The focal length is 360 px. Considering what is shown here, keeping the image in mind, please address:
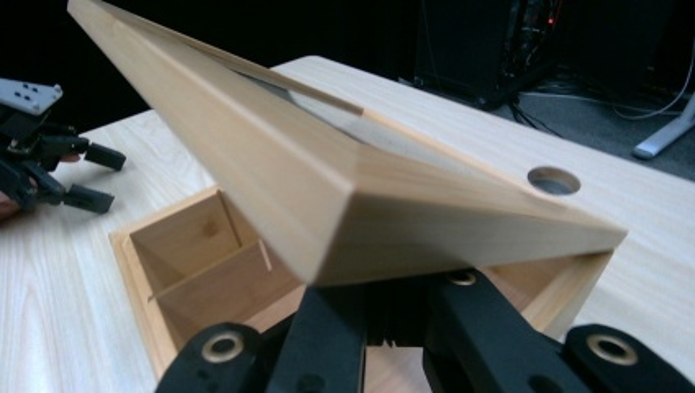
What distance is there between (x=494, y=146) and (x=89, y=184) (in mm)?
499

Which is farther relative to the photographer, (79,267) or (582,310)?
(79,267)

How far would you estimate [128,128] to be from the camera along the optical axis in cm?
55.2

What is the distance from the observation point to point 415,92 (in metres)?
0.567

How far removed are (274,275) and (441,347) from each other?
20.0 centimetres

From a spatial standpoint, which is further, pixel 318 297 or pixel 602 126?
pixel 602 126

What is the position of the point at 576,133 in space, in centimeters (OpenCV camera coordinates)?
(104.9, -29.2, 161.0)

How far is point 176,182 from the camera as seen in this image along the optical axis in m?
0.424

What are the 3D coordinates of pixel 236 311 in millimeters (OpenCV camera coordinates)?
(-77, 81, 251)

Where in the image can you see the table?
(553, 179)

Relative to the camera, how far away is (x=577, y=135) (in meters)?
1.602

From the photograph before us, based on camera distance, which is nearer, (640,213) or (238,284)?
(238,284)

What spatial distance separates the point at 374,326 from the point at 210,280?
6.56 inches

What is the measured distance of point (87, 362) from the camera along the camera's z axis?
256mm

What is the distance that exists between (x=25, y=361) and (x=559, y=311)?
360mm

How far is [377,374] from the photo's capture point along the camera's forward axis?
9.02 inches

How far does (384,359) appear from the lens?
0.776 ft

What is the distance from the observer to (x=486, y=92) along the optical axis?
1.734 metres
